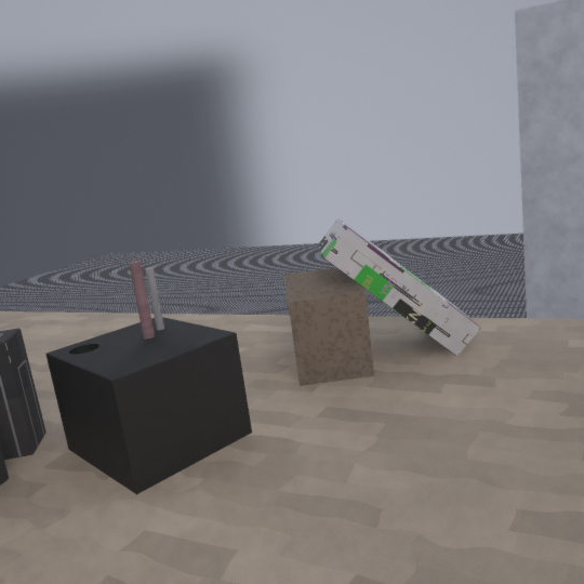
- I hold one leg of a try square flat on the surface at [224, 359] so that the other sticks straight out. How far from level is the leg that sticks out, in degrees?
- ~0°
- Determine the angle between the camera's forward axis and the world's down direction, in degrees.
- ~76°
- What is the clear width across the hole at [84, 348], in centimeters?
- ~1.6 centimetres
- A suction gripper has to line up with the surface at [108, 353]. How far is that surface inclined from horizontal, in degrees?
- ~0°
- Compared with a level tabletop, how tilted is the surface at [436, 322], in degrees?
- ~90°
